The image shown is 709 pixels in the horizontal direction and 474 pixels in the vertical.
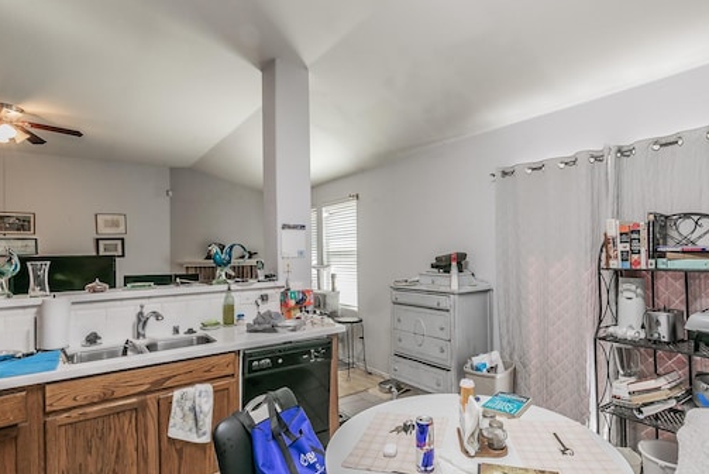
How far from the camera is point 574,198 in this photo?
2.70 m

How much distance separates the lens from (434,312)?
131 inches

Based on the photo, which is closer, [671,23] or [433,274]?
[671,23]

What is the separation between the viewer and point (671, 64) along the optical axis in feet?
7.23

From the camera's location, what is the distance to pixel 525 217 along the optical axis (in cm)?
302

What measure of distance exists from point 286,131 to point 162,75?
1103mm

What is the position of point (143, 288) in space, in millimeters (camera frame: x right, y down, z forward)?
(-1398, 348, 2733)

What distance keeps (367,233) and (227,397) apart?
2.97 meters

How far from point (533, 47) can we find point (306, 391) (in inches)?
101

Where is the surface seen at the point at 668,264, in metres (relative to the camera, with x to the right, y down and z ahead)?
(1.76, 0.15, 2.04)

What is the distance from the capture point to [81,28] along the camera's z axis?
2.63 meters

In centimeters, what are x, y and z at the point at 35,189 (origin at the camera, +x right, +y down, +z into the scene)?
(-391, -58, 520)

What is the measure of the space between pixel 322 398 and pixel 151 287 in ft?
4.56

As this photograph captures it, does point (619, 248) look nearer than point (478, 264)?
Yes

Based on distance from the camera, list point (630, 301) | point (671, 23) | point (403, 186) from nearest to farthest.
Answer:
1. point (671, 23)
2. point (630, 301)
3. point (403, 186)

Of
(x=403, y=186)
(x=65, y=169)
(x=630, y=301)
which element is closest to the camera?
(x=630, y=301)

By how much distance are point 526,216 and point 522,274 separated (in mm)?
465

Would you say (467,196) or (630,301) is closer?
(630,301)

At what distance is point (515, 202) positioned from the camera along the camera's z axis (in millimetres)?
3099

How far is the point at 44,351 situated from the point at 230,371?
98 cm

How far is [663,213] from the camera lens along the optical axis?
7.45ft

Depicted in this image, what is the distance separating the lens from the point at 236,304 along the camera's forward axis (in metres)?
2.93

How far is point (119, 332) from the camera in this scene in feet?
8.32
